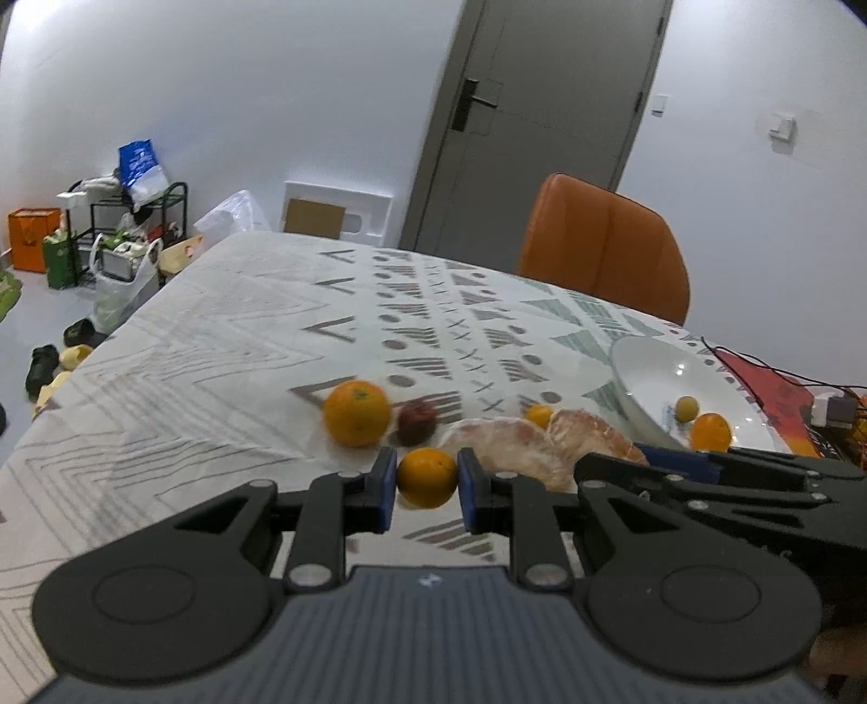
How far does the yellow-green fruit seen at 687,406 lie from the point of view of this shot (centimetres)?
32.4
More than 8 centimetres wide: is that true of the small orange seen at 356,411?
No.
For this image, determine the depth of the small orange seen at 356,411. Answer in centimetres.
21.5
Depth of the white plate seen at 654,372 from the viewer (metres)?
0.376
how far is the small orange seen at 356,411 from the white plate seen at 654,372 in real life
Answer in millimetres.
320
